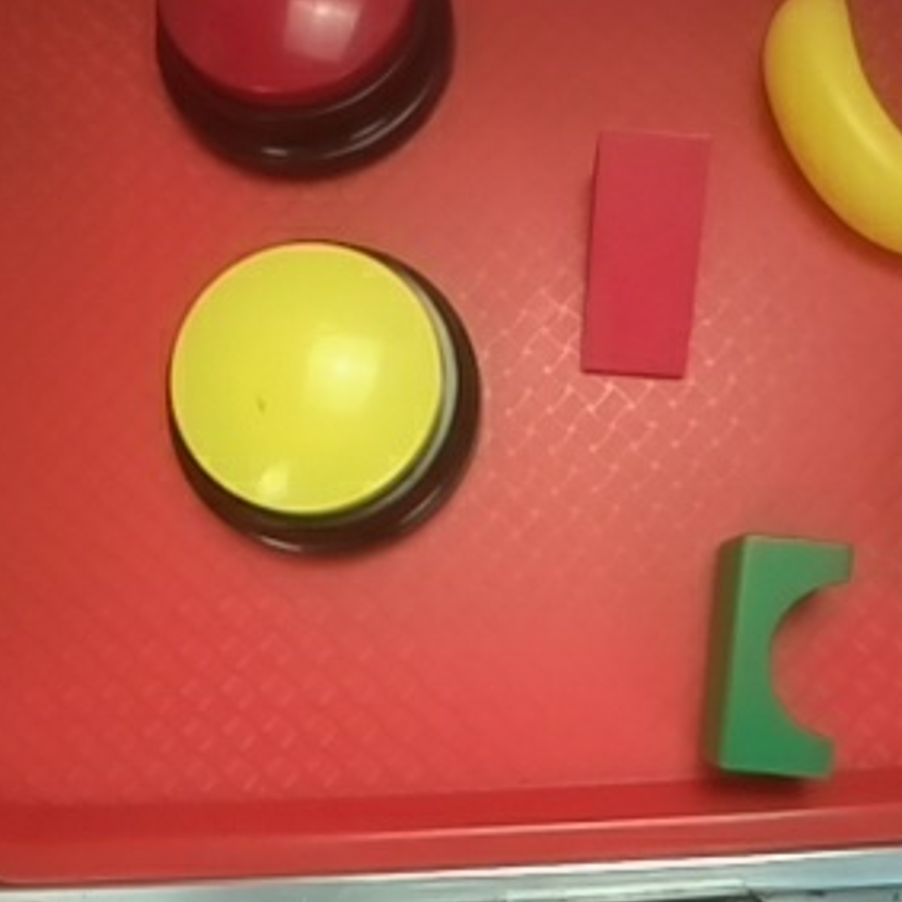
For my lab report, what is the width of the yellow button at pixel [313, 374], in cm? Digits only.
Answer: 6.9
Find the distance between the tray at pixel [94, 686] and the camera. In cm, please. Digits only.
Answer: 29.1
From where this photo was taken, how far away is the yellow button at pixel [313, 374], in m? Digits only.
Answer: 0.260
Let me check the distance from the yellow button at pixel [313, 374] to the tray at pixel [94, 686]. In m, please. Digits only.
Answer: 0.110
